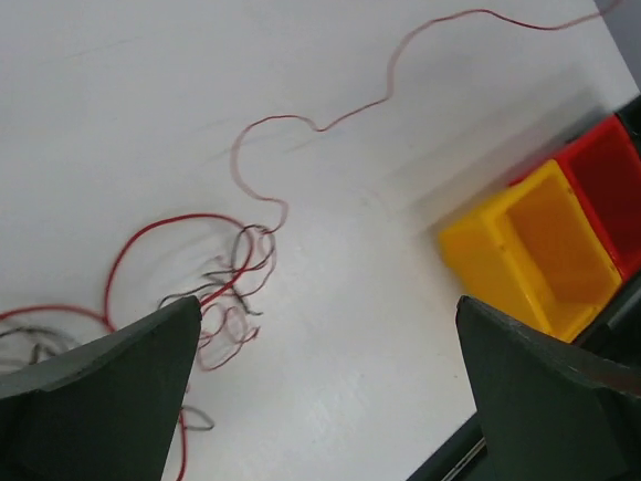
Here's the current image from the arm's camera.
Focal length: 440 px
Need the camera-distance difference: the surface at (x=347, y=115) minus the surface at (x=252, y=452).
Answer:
about 0.09 metres
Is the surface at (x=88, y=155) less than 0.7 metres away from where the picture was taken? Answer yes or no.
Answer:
yes
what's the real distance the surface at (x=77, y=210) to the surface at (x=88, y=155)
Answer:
about 0.04 metres
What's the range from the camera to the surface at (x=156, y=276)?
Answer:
about 0.33 metres
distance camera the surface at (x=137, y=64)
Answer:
about 0.36 metres
